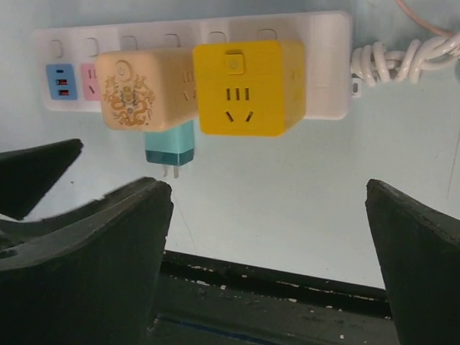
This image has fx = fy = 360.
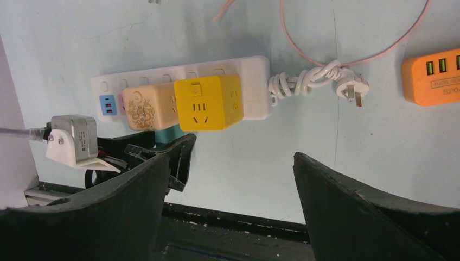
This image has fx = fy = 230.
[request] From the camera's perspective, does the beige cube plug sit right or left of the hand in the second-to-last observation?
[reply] Left.
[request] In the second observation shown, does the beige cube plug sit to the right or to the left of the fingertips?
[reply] Left.
